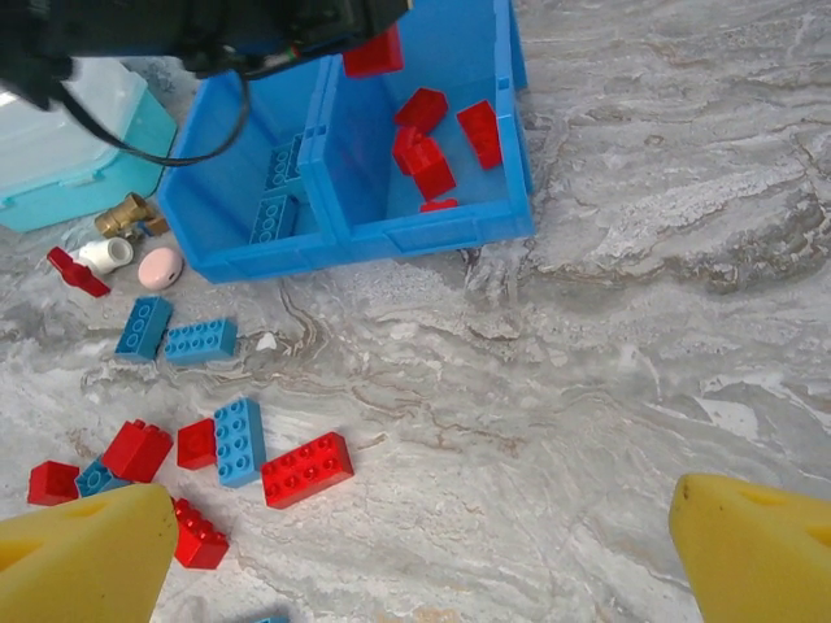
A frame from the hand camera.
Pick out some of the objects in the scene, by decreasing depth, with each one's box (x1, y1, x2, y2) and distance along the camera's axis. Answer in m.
brass fitting: [95, 192, 157, 239], 0.586 m
white plastic pipe fitting: [73, 238, 134, 275], 0.555 m
pink round object: [138, 248, 183, 291], 0.534 m
blue toy brick: [251, 195, 297, 244], 0.500 m
blue toy brick: [116, 296, 173, 362], 0.492 m
blue toy brick: [165, 319, 238, 366], 0.453 m
blue toy brick: [214, 398, 265, 488], 0.400 m
blue plastic bin: [160, 0, 534, 283], 0.386 m

